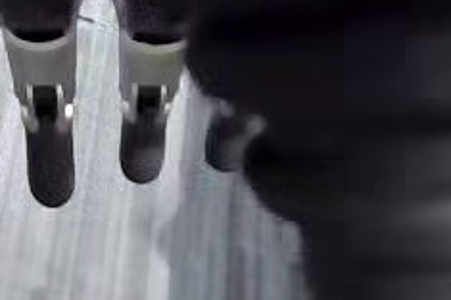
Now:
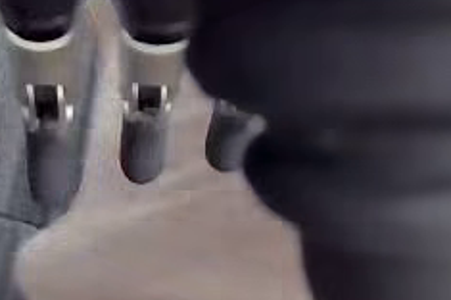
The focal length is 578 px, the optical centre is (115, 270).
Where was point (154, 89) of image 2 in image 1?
on the gripper
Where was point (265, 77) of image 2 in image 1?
on the gripper
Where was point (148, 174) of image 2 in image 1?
on the gripper
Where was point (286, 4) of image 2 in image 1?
on the gripper
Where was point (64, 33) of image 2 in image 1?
on the gripper
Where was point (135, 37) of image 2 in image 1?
on the gripper
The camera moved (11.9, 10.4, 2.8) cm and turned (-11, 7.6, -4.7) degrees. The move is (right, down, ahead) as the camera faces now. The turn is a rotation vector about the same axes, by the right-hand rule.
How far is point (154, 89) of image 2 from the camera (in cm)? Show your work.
Same point in image 1: it moves with the camera, so can't triangulate
Depth ≈ 14.1 cm
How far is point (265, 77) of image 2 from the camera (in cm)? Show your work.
Same point in image 1: it moves with the camera, so can't triangulate
Depth ≈ 5.8 cm
